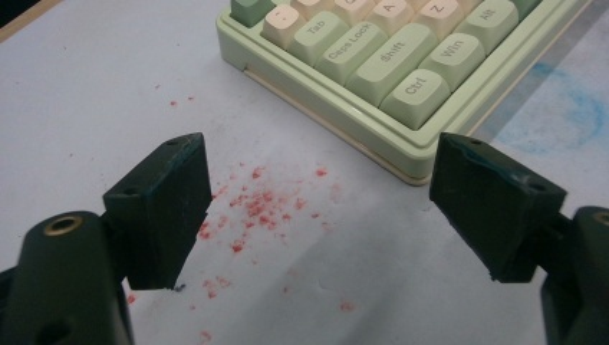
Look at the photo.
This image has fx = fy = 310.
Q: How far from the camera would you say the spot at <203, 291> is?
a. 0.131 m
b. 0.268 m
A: a.
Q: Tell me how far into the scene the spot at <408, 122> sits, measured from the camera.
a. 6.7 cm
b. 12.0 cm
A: b.
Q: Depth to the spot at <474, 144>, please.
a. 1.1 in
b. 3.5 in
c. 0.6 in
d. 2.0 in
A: b.
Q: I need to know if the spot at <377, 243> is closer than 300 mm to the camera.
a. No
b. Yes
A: b.
